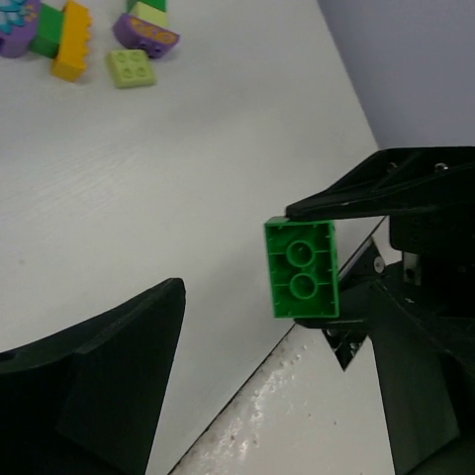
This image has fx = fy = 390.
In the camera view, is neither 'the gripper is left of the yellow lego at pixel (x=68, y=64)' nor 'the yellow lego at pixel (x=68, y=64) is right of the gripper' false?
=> No
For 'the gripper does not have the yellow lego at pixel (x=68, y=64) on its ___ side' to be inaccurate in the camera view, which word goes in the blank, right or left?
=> Left
